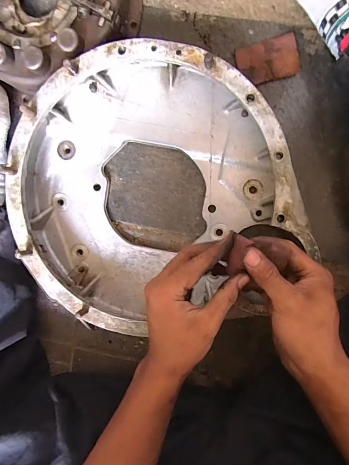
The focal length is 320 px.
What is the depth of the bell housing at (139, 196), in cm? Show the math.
Endpoints: (17, 255), (284, 136)
Real span ~ 38.6 cm
Span in pixels = sqrt((284 - 17)**2 + (255 - 136)**2) = 292 px
Depth = focal length * real span / span in pixels = 320 * 38.6 / 292 = 42.3 cm
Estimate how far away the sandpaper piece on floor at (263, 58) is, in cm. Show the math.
Endpoints: (236, 67), (298, 49)
Real span ~ 8.3 cm
Span in pixels = sqrt((298 - 236)**2 + (67 - 49)**2) = 65 px
Depth = focal length * real span / span in pixels = 320 * 8.3 / 65 = 40.9 cm
